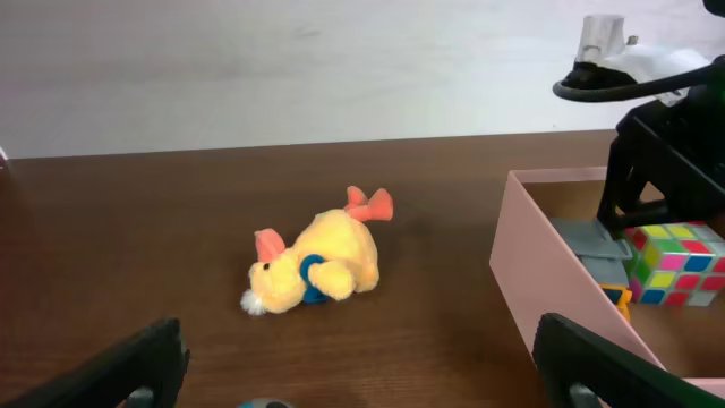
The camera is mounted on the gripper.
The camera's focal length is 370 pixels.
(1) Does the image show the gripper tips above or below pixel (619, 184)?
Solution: below
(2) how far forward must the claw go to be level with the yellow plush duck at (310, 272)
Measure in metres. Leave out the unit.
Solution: 0.171
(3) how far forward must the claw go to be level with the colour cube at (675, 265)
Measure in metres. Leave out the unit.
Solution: 0.167
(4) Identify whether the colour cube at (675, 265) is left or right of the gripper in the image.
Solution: right
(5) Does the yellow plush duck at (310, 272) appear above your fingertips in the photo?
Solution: yes
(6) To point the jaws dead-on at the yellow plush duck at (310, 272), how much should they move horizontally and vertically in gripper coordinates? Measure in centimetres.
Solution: left 4.3 / down 10.7
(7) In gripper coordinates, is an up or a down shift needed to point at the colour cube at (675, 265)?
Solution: down
